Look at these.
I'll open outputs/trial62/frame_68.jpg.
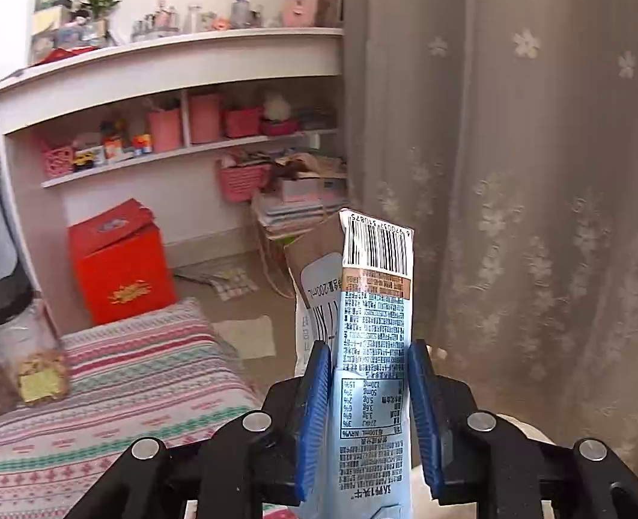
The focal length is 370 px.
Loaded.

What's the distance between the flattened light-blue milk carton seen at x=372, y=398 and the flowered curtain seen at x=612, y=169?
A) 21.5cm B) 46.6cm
B
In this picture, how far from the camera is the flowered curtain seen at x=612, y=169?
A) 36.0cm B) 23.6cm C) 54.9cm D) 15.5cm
A
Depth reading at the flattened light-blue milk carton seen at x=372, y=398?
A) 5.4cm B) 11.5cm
B
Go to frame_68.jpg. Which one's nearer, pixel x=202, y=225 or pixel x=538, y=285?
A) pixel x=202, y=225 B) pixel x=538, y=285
B
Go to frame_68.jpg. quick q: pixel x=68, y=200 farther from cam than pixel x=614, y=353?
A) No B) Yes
B
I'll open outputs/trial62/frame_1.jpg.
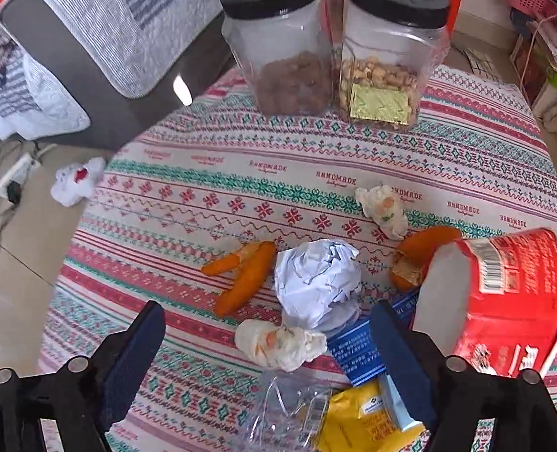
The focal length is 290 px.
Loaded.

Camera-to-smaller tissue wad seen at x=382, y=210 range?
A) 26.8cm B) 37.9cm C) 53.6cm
A
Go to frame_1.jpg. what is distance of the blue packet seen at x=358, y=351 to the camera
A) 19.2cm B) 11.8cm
A
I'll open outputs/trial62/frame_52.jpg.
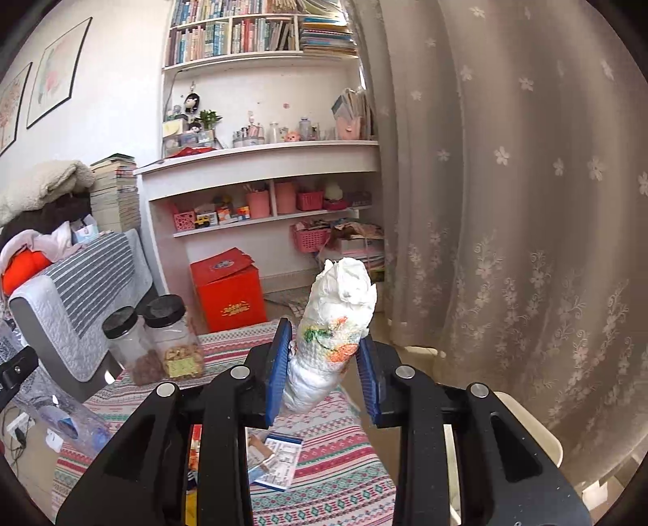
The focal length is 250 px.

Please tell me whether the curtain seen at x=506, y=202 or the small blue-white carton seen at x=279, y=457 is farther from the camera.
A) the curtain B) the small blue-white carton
A
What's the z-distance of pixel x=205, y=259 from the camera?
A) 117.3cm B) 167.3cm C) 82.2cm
A
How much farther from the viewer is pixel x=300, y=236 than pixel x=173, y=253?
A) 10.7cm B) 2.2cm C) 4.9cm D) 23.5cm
D
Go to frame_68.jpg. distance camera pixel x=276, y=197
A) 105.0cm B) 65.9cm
A
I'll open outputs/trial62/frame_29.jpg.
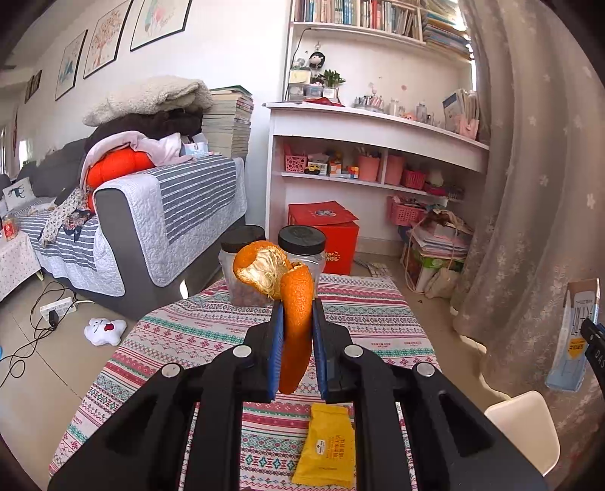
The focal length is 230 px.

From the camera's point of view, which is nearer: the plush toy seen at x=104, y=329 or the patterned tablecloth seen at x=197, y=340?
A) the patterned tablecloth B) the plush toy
A
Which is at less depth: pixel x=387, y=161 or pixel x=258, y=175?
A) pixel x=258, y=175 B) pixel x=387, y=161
B
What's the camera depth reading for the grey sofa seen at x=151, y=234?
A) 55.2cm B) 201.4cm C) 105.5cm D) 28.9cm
A
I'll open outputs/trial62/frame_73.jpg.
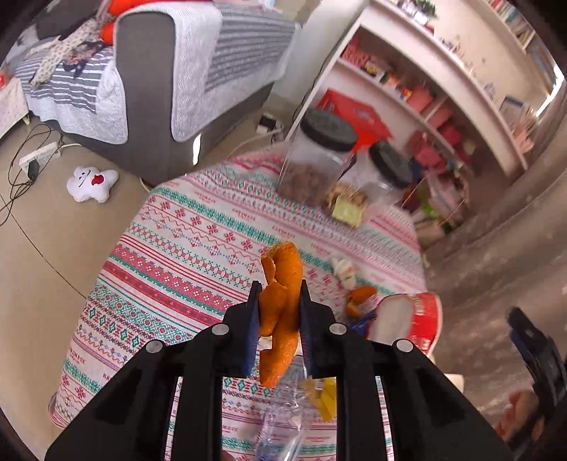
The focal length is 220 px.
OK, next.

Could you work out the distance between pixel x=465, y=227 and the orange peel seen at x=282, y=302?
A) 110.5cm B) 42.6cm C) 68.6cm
A
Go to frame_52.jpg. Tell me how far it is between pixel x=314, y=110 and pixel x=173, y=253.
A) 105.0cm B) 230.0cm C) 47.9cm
A
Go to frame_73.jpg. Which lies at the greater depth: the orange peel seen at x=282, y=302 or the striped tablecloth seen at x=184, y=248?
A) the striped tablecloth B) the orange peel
A
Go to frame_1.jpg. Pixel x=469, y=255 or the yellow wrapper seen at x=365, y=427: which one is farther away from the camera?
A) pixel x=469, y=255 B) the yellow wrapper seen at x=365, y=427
B
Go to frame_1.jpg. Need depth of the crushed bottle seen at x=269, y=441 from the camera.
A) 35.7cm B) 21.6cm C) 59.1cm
B
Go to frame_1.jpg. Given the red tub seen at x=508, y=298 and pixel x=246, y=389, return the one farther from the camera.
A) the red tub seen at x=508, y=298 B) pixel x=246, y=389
B
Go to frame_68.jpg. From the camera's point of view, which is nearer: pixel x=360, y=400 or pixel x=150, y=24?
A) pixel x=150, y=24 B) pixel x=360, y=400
B
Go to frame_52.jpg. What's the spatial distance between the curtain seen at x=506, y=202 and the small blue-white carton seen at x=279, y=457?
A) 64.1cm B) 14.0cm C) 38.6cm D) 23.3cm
A
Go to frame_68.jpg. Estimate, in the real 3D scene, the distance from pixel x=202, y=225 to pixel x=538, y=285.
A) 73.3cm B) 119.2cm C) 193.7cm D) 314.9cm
B
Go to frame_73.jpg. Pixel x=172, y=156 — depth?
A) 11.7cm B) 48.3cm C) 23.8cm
B
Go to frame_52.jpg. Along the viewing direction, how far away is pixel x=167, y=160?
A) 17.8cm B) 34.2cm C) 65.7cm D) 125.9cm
C
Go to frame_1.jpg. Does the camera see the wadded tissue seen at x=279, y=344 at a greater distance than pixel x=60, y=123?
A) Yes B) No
B
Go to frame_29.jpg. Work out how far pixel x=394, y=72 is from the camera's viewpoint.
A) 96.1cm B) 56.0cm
A
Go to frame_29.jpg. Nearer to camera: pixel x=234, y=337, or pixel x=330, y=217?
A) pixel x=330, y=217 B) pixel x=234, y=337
B
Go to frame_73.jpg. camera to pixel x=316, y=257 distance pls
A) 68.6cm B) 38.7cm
B
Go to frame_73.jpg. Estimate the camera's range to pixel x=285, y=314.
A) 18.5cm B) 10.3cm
B
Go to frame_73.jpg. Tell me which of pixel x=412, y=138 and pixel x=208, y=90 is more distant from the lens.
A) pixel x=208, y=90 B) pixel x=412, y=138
B
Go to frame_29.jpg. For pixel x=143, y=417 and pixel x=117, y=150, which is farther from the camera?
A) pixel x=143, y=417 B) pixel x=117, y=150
B
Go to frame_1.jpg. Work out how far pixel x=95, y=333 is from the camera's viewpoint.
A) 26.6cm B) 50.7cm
A
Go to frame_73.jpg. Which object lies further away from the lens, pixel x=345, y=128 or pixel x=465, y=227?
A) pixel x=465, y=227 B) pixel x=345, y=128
A
